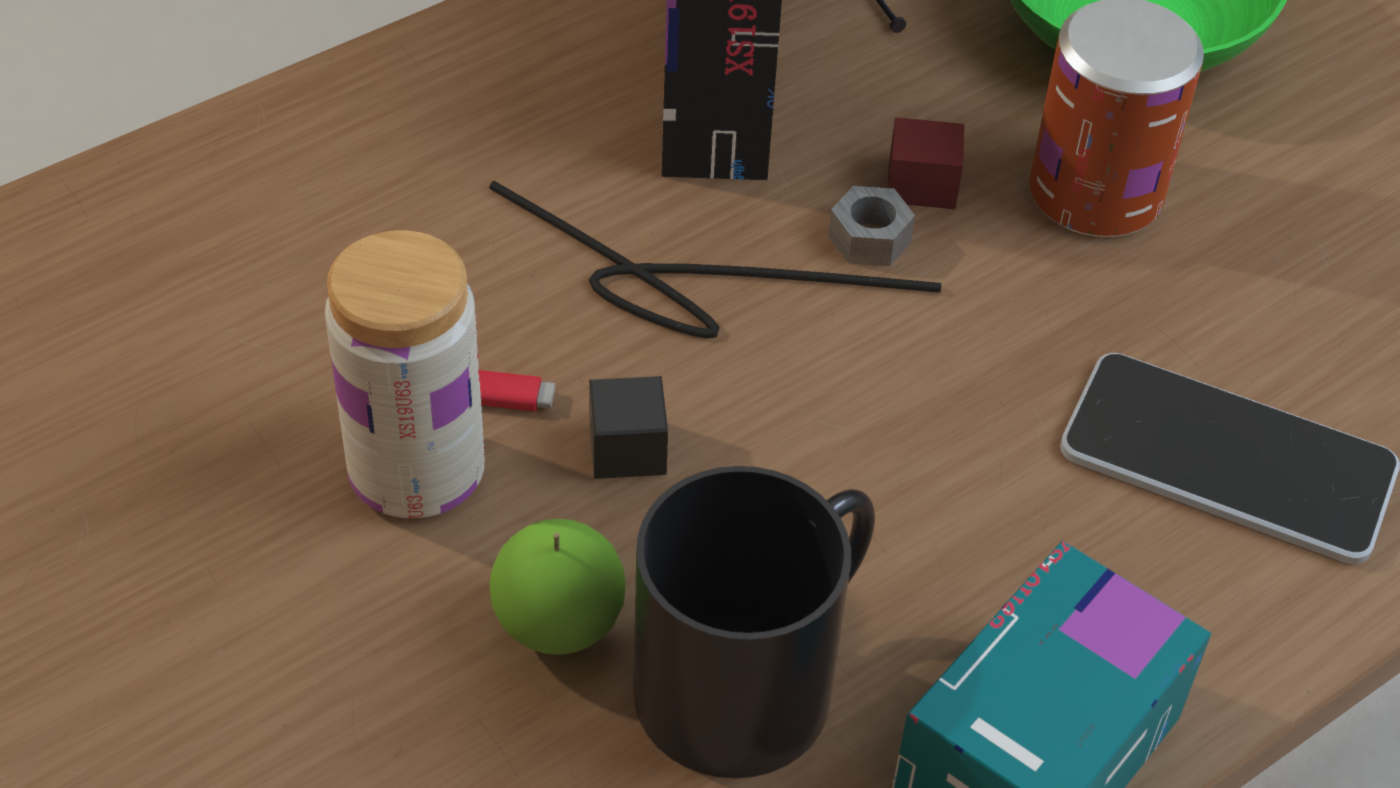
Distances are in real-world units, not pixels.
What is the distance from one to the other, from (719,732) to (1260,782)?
872 millimetres

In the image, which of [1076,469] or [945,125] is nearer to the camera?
[1076,469]

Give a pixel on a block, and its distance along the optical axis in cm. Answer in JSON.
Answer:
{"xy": [926, 162], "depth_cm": 114.7}

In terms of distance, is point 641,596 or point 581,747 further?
point 581,747

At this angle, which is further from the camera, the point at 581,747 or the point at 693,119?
the point at 693,119

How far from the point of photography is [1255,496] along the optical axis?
103.7 centimetres

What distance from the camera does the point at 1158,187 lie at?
3.741 feet

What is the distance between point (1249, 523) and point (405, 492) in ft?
1.318

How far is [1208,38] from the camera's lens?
49.73 inches

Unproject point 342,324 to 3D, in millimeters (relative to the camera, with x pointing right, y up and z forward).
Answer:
(-155, 30, 929)

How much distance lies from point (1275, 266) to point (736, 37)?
1.033ft

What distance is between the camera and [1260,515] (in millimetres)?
1029

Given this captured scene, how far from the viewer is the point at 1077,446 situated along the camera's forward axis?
1053 millimetres

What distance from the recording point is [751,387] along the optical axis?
1.082 m

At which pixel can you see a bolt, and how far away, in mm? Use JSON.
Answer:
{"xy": [895, 21], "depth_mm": 1259}

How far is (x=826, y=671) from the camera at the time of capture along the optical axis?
0.908 metres

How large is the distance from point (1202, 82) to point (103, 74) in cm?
126.4

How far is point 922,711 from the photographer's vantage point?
87.9 cm

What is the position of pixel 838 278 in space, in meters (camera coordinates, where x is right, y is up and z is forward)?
(0.073, 0.061, 1.127)
